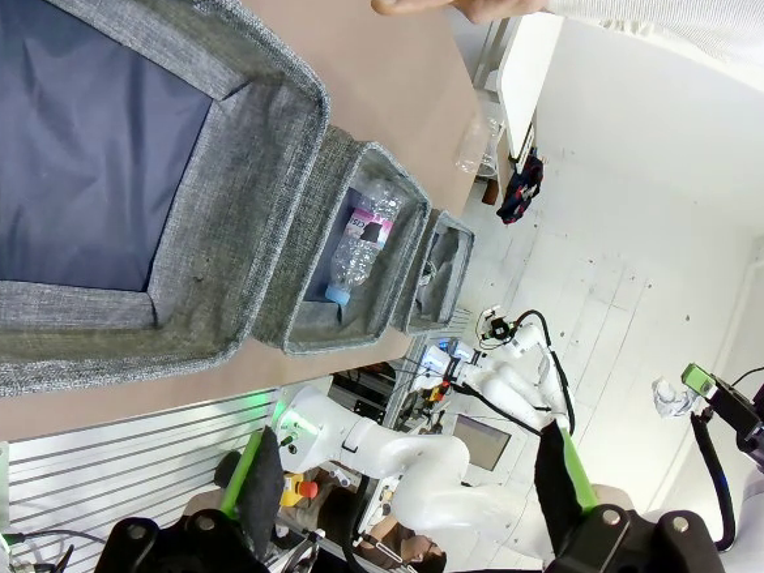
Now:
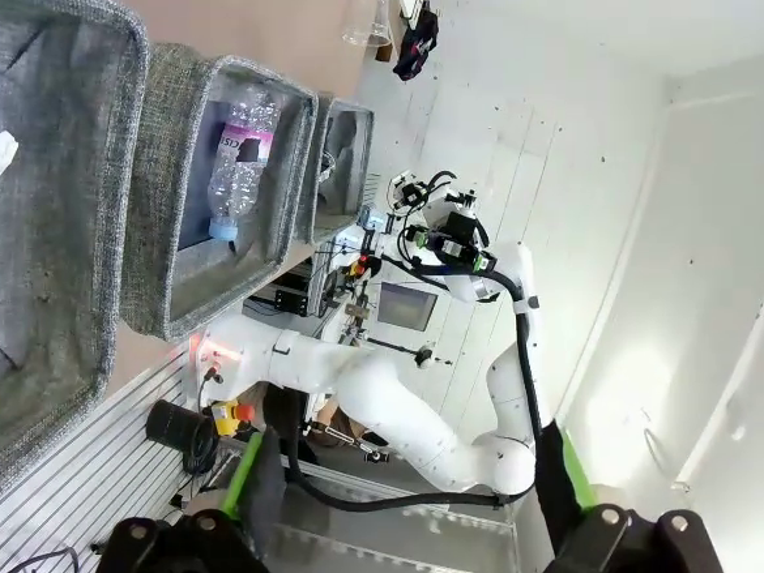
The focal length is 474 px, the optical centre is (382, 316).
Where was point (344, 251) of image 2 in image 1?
[427, 374]
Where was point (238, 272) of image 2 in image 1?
[341, 335]
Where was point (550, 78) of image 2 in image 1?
[643, 235]
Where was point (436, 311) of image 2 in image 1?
[507, 452]
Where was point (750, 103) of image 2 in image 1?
out of view
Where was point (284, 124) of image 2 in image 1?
[400, 222]
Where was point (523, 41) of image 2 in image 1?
[621, 195]
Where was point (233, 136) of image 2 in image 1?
[360, 218]
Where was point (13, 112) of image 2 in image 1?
[216, 134]
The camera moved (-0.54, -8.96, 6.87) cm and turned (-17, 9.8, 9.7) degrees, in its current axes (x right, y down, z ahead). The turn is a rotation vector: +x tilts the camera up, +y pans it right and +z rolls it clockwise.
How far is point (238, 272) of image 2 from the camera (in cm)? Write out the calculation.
Same point in image 1: (341, 335)
Lens distortion: small
With the camera's turn undone = (341, 335) rotated by (17, -9.8, -9.7) degrees = (246, 205)
Parallax in y = 205 - 272 = -67 px
Pixels from centre = 205 - 316 = -111 px
Depth = (focal length × move down - pixels from centre × move ahead) / parallax = (474 × (-8.96) - (-111) × 6.87) / (-67) = (-4247.04 - (-762.57)) / (-67) = -3484.47 / (-67) = 52.0 cm
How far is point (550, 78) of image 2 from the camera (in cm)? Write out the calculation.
Same point in image 1: (643, 235)
Lens distortion: too large to triangulate
Depth ≈ 311.9 cm
